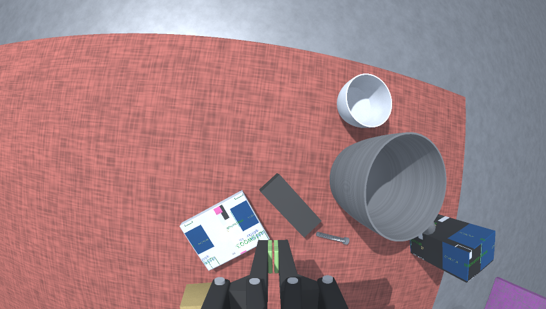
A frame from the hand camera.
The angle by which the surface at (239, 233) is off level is 0 degrees.
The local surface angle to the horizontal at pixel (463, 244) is 90 degrees.
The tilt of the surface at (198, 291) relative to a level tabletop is 90 degrees.
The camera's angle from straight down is 9 degrees.
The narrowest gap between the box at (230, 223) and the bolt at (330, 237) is 1.9 inches.
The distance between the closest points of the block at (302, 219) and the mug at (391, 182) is 0.9 inches.
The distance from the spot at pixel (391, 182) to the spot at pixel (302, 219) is 4.4 inches.
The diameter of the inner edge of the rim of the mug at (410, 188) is 3.3 inches.
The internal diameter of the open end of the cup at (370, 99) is 1.9 inches.
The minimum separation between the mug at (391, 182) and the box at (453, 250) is 0.8 inches.
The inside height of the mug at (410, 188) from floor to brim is 3.1 inches.
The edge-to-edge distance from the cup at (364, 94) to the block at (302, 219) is 3.3 inches.
